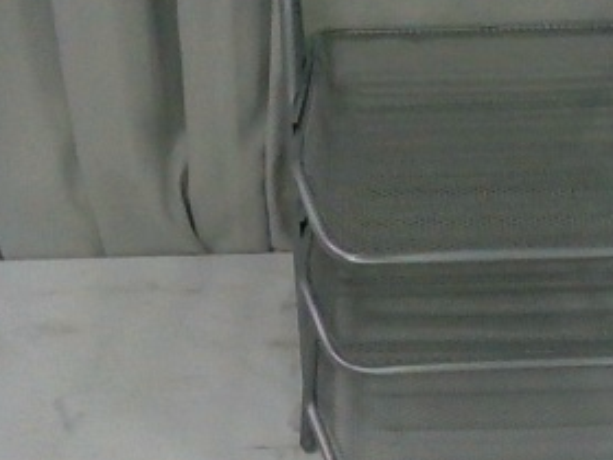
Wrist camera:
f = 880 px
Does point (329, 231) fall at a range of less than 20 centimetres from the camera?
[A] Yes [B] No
[B] No

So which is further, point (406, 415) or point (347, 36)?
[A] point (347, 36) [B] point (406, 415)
[A] point (347, 36)

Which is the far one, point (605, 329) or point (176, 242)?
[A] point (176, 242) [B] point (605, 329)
[A] point (176, 242)

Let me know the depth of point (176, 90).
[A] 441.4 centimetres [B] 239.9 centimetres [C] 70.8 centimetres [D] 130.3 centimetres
[C] 70.8 centimetres

